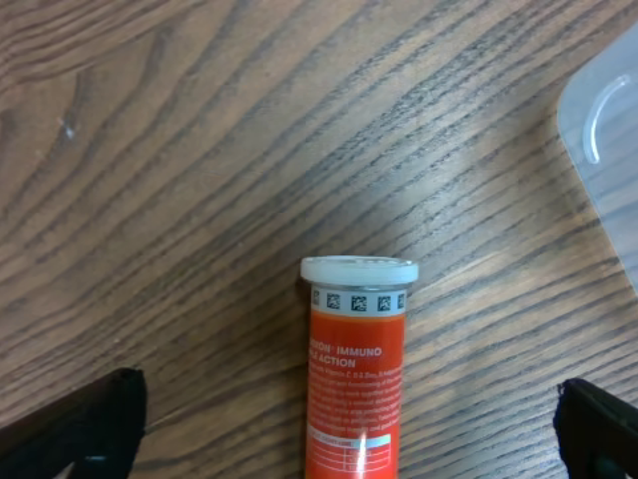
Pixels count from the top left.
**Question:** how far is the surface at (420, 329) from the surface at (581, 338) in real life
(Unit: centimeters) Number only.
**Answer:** 5.4

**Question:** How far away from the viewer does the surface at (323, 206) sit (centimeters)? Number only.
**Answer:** 14.6

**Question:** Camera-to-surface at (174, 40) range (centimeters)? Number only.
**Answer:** 15.2

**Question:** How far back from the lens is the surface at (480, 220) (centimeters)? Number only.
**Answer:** 14.1

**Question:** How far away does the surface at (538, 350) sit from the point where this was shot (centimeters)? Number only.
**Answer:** 13.8

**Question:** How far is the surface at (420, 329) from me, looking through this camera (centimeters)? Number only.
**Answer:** 14.3

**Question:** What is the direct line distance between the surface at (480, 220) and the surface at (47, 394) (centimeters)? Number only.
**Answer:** 16.1

